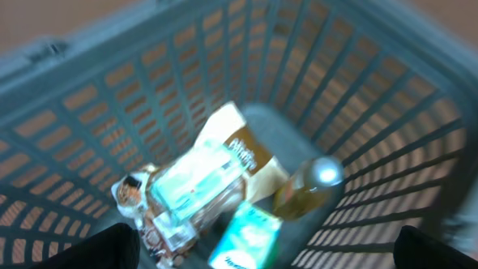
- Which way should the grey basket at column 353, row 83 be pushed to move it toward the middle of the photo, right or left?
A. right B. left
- B
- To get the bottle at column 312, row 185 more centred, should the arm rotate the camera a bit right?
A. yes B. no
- A
